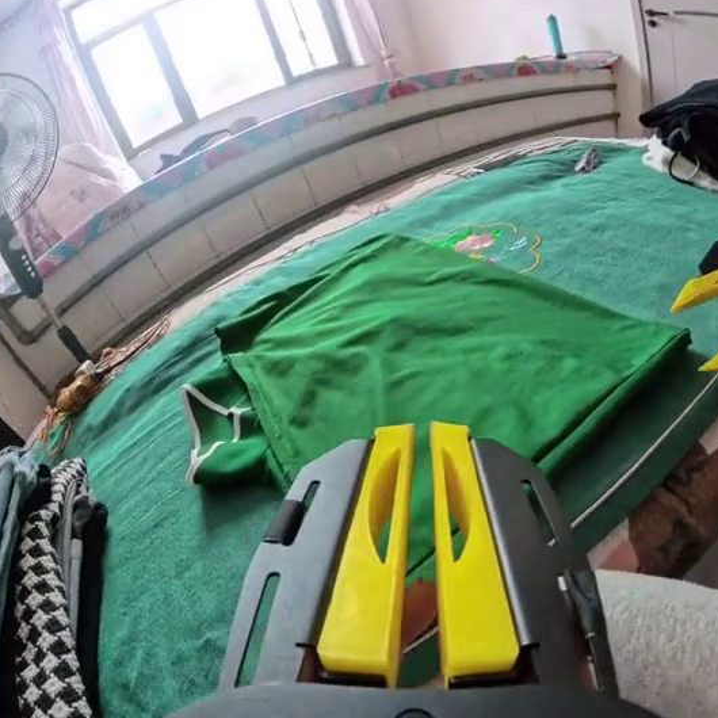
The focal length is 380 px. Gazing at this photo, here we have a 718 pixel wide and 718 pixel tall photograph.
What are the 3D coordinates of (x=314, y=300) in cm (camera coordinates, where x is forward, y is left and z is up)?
(63.4, 7.3, 9.8)

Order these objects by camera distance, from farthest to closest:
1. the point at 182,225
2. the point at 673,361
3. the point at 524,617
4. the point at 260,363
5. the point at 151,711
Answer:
the point at 182,225 → the point at 260,363 → the point at 673,361 → the point at 151,711 → the point at 524,617

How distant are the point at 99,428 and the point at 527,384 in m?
0.75

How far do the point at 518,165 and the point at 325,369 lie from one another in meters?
0.88

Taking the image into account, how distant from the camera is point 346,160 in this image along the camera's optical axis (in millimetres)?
1660

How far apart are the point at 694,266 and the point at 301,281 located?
0.63 meters

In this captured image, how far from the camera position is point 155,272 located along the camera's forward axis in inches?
60.11

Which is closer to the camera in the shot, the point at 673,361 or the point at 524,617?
the point at 524,617

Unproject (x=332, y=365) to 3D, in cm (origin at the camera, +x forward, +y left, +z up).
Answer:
(44.3, 3.1, -0.6)

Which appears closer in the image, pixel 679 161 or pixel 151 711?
pixel 151 711

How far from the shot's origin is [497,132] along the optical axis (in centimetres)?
186.3

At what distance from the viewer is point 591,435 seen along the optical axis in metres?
0.26

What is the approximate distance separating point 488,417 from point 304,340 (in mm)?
292

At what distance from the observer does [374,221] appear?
2.844ft

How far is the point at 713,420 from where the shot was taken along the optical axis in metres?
0.23

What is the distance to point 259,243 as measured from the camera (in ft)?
5.50

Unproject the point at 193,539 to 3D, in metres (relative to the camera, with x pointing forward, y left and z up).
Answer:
(0.337, 0.173, -0.170)

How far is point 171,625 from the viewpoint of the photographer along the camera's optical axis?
0.27 metres

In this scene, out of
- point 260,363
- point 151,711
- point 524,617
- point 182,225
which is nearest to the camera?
point 524,617

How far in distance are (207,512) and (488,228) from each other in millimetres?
650

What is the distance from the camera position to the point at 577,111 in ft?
6.47

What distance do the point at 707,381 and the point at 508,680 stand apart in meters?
0.36
